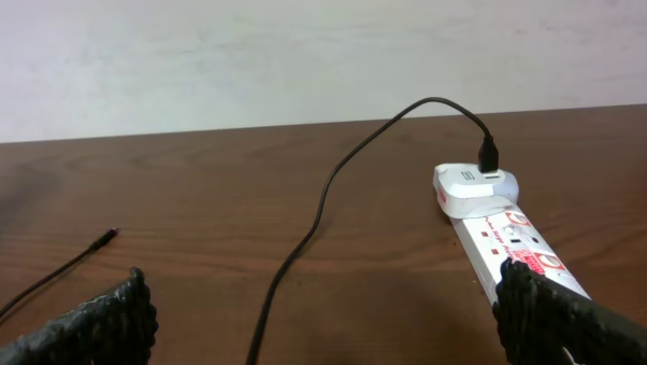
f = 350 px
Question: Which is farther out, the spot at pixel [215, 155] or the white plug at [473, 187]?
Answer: the spot at pixel [215, 155]

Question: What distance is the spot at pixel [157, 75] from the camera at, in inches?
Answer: roughly 22.4in

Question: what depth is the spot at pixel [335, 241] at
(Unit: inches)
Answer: roughly 14.0in

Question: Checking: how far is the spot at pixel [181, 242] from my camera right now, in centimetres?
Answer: roughly 37.0cm

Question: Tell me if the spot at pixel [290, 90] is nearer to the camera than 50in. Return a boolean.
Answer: true

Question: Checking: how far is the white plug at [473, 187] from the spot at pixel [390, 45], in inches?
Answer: roughly 11.9in

